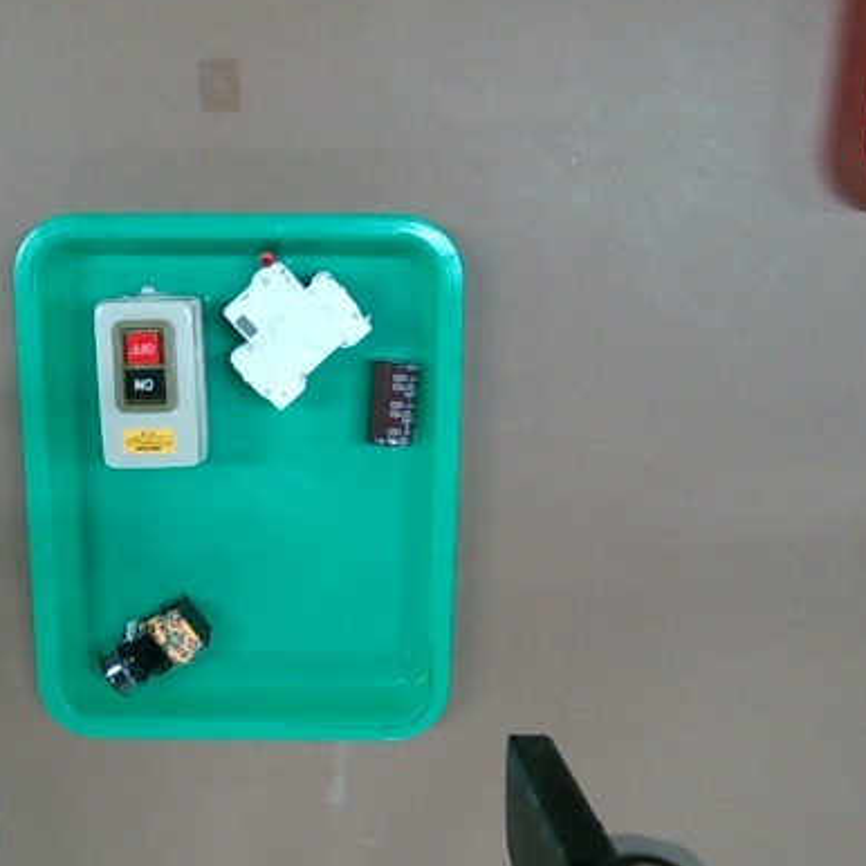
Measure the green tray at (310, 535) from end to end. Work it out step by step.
Actual size ≈ 32.9 cm
Edges: (238, 216), (238, 736)
Apparent size = 736 − 216 = 520 px
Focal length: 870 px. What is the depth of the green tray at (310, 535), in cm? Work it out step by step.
Depth = focal length × actual size ÷ apparent size = 870 × 32.9 ÷ 520 = 55.0 cm
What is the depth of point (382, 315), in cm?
53.3
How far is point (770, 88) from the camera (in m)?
0.508
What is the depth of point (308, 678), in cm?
58.1
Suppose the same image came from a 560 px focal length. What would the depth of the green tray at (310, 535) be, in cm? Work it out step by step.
Depth = focal length × actual size ÷ apparent size = 560 × 32.9 ÷ 520 = 35.4 cm
